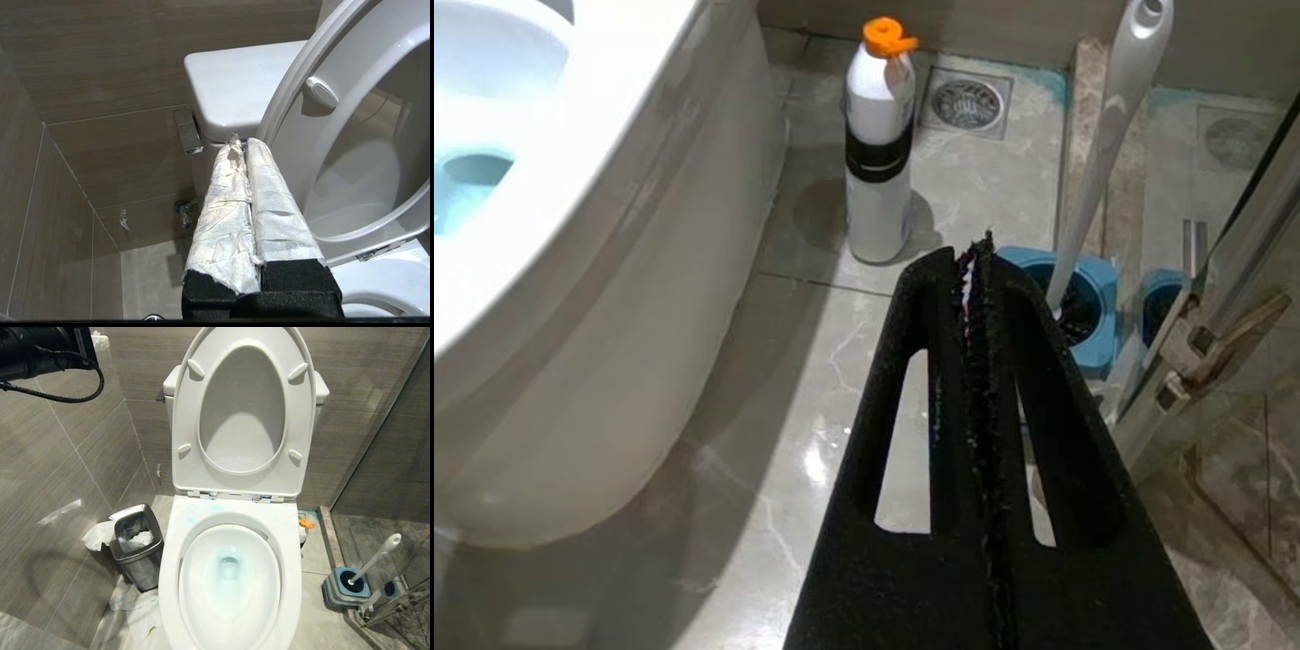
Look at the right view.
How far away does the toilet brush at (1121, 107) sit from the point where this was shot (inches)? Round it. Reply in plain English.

Estimated at 19 inches.

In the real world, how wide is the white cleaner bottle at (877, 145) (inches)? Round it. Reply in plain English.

I'd put it at 2 inches.

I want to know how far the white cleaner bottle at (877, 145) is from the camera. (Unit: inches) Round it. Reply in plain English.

28 inches.

